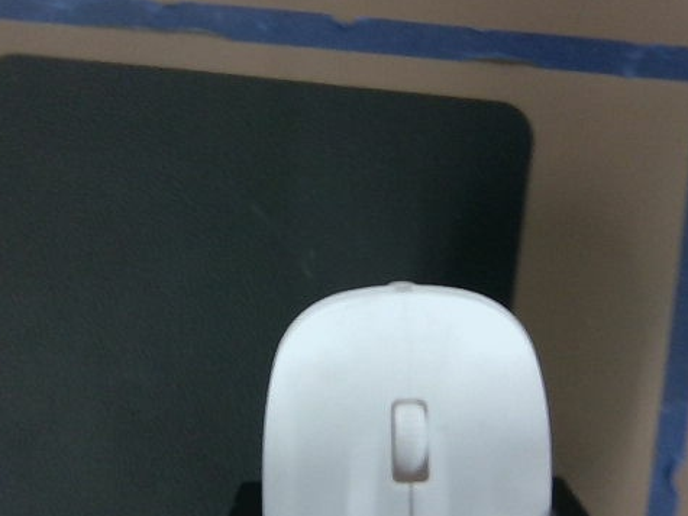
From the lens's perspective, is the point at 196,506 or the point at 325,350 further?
the point at 196,506

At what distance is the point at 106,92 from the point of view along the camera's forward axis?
200 millimetres

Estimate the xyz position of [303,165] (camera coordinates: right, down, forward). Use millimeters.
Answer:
(-12, -27, 202)

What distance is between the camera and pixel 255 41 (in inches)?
7.82

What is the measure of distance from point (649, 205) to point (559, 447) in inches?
3.15

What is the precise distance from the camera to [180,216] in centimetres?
20.3

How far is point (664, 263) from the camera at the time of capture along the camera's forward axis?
20.5cm

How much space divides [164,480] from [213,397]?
0.104 ft

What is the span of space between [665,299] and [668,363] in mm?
20

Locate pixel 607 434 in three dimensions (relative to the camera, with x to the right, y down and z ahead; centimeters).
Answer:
(8.3, 5.6, 21.1)

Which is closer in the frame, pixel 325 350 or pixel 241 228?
pixel 325 350

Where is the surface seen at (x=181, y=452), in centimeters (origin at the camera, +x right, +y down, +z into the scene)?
(-5.0, 6.1, 20.9)

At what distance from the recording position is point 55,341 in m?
0.208

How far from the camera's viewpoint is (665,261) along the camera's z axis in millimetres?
205

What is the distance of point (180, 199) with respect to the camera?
0.202 metres

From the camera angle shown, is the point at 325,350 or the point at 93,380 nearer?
the point at 325,350

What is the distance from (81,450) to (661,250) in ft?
0.622

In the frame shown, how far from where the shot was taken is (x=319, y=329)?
13.3 cm

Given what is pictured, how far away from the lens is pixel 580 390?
210 millimetres

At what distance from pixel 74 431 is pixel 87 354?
0.025 meters

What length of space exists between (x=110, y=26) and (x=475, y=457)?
0.157m
